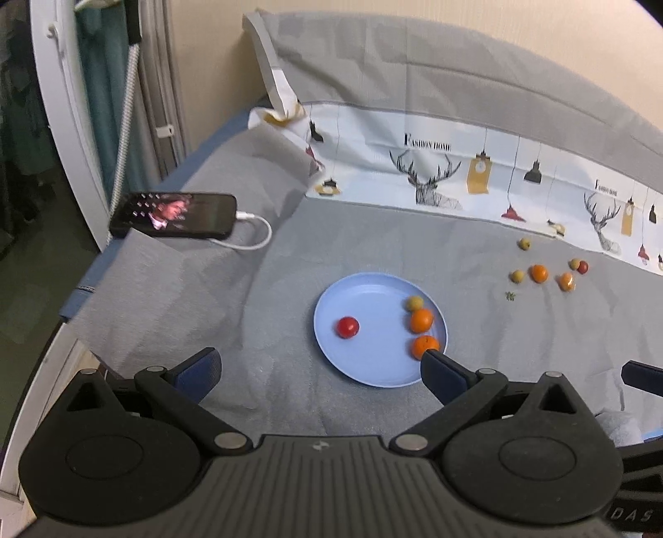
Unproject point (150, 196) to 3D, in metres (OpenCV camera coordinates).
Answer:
(-0.229, -0.107, 0.354)

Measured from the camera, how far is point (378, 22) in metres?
0.531

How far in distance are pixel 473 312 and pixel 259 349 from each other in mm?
352

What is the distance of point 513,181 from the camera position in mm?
684

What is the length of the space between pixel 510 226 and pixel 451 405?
2.418 ft

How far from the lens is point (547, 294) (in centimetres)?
50.7

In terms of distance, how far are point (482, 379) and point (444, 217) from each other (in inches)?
24.82

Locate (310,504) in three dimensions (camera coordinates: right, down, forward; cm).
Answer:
(-0.2, 3.9, 4.3)

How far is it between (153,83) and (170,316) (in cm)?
75.9

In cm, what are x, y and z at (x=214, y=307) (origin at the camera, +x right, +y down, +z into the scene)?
(-11.7, 3.3, 31.9)

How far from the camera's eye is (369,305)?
0.475m

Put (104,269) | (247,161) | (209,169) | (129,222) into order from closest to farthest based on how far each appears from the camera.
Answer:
(104,269) → (129,222) → (209,169) → (247,161)

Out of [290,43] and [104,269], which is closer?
[104,269]

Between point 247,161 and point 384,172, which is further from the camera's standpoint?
point 384,172

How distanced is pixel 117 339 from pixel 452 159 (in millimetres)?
770

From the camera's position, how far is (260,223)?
377 mm

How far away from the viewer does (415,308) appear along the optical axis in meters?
0.460

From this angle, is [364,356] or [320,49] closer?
[364,356]

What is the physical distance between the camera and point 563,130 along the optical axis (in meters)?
0.560

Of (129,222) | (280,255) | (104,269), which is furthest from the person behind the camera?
(280,255)

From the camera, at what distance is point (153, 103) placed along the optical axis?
685 mm

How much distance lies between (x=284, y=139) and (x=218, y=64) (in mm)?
592

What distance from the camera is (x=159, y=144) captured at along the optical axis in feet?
2.424
